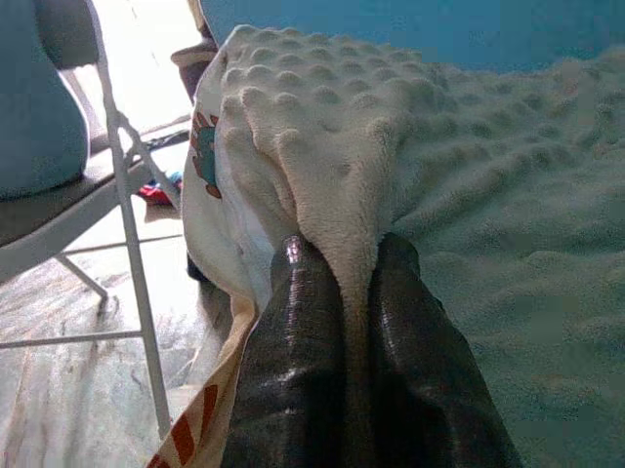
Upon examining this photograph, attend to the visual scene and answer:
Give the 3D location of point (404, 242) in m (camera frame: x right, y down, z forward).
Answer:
(0.019, 0.002, 0.084)

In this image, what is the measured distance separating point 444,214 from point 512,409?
52mm

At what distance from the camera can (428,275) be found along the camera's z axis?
10.1 cm

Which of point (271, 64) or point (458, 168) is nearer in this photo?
point (458, 168)

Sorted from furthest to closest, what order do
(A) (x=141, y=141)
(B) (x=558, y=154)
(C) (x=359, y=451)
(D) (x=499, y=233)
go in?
(A) (x=141, y=141), (B) (x=558, y=154), (D) (x=499, y=233), (C) (x=359, y=451)

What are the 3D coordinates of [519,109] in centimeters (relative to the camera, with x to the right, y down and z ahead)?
(8.1, -5.0, 15.9)

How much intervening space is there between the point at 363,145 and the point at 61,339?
0.792 metres

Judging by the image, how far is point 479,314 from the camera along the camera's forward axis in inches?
3.65

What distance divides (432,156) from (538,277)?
47 millimetres

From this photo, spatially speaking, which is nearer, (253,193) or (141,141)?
(253,193)

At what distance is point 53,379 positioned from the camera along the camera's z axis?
864 mm

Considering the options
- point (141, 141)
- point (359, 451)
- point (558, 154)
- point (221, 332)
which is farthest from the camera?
point (221, 332)

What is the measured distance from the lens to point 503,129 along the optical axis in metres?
0.148

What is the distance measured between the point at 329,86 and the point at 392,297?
0.100 meters

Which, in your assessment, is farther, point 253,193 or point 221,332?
point 221,332

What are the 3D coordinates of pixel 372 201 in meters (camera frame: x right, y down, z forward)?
(0.013, -0.007, 0.089)

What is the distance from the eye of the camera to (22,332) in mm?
1042

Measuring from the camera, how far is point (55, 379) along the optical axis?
0.863m

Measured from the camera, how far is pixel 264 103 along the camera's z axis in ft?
0.422

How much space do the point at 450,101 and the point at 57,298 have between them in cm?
129.6

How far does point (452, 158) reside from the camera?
0.126 m

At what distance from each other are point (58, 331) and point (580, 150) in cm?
117.9

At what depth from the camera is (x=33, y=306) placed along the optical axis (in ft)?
3.742
